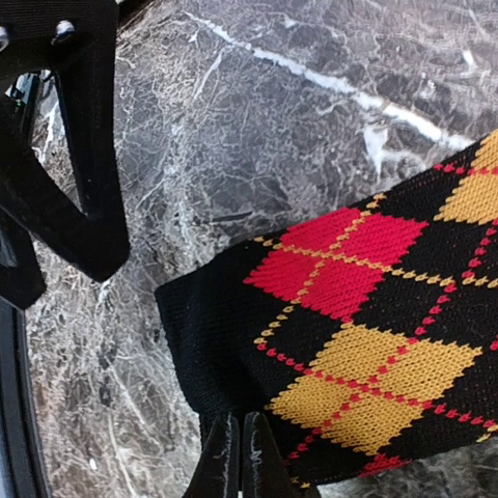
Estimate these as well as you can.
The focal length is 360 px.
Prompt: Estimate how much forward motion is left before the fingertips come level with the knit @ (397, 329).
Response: Around 0.6 centimetres to go.

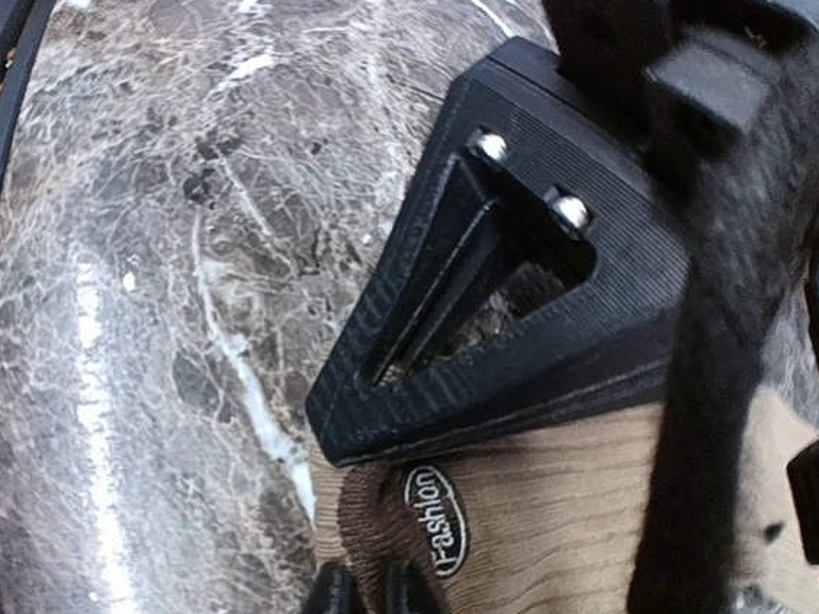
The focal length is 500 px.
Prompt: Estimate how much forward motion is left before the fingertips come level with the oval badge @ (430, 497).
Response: Around 1.7 centimetres to go.

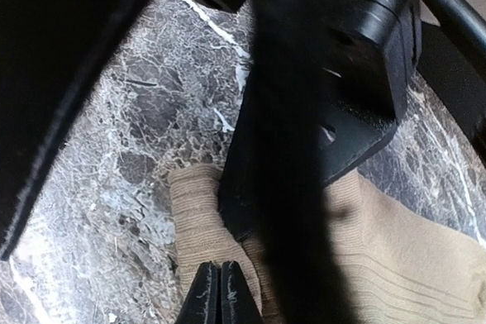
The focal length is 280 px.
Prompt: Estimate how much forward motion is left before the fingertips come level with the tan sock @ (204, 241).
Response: Around 1.0 centimetres to go.

